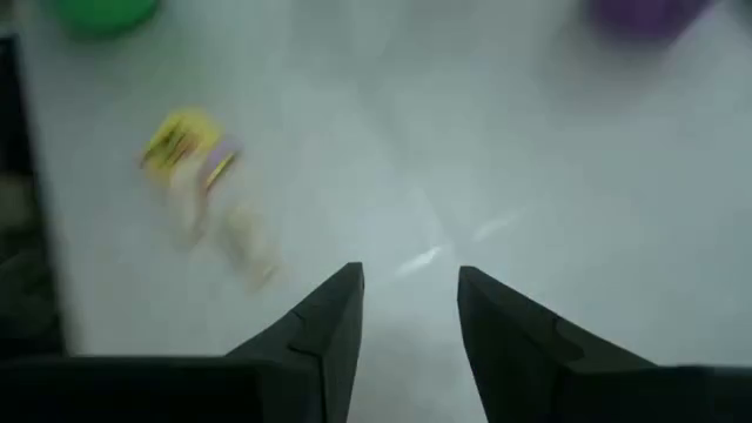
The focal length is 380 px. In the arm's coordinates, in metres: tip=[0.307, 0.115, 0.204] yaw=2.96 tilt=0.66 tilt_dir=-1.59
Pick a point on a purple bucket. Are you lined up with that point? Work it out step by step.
Purple bucket: pixel (653, 19)
Where the gripper would land if lowered vertically: (422, 310)
Offset right in the picture ~ 0.225 m
Offset up in the picture ~ 0.265 m
Picture right, in the arm's axes = (cos(yaw), sin(yaw)) = (cos(2.96), sin(2.96)) = (-0.984, 0.181)
Picture up, in the arm's axes = (-sin(yaw), cos(yaw)) = (-0.181, -0.984)
Move = offset right * picture right + offset up * picture up = 0.225 * (-0.984, 0.181) + 0.265 * (-0.181, -0.984) = (-0.269, -0.220) m
New position = tip + move = (0.307, 0.115) + (-0.269, -0.220) = (0.038, -0.105) m
Length of the move = sqrt((-0.269)**2 + (-0.220)**2) = 0.348 m
Lined up (within 0.02 m)? 0.348 >= 0.02, so no
